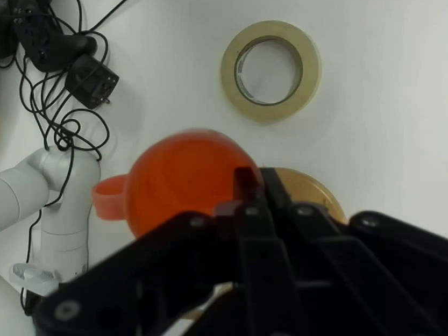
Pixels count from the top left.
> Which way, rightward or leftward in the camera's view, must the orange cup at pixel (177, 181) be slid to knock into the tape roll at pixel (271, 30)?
Rightward.
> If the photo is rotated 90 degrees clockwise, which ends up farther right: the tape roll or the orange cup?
The tape roll.
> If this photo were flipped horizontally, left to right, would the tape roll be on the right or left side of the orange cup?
Left.
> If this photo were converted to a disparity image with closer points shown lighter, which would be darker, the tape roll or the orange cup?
The tape roll.
